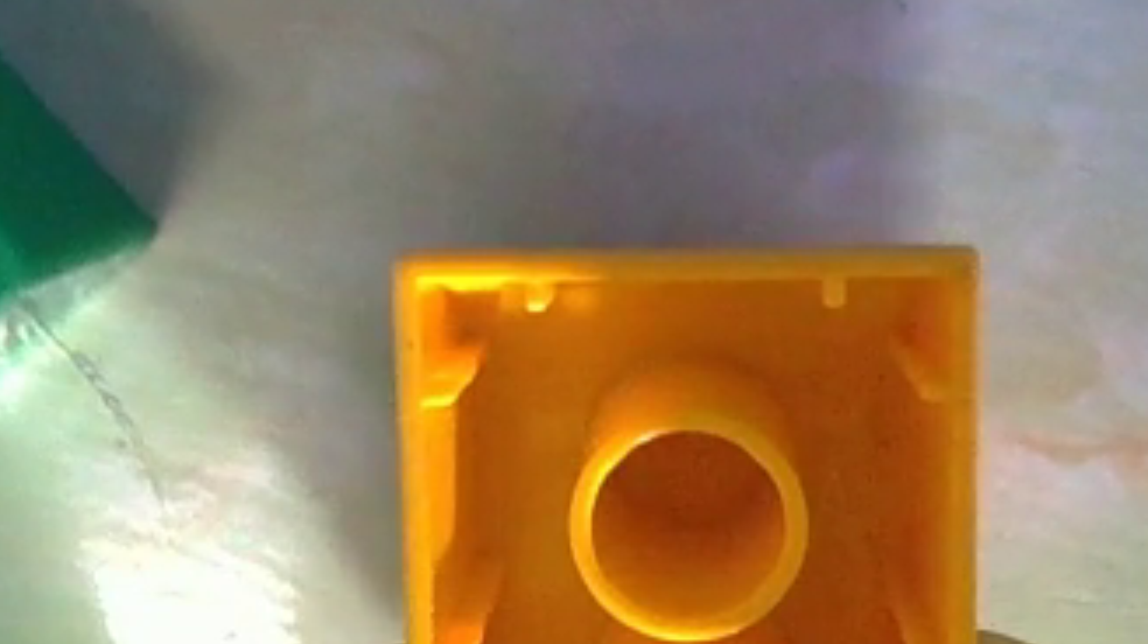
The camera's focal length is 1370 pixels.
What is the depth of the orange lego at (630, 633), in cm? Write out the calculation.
Actual size ~ 3.1 cm
Edges: (411, 633), (974, 633)
Size in pixels = 974 - 411 = 563 px
Depth = focal length * actual size / size in pixels = 1370 * 3.1 / 563 = 7.5 cm
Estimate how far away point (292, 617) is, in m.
0.100
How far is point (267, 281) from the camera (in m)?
0.097
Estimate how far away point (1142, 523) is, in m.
0.098
